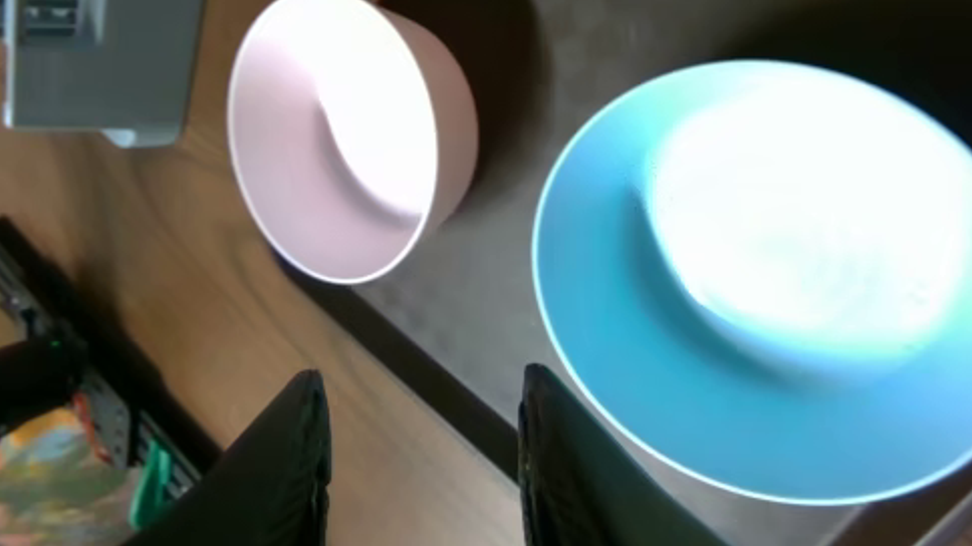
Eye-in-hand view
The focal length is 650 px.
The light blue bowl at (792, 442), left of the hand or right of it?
Right for the light blue bowl.
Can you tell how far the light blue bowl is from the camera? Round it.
Somewhere near 19 centimeters.
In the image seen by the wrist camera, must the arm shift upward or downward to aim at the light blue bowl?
Down, in its own frame.
